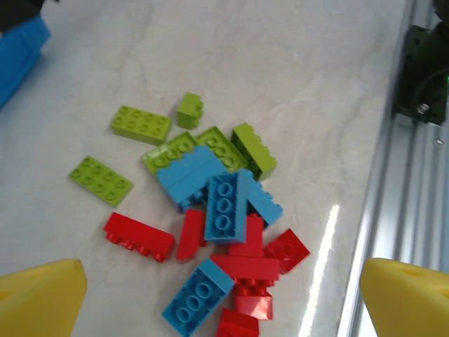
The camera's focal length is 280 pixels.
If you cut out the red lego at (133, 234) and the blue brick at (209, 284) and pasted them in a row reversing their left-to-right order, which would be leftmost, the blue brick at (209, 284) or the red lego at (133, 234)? the blue brick
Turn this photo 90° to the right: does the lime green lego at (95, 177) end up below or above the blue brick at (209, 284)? above
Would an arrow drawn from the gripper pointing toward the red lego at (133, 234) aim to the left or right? left
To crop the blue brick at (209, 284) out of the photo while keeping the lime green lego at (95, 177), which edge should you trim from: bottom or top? bottom
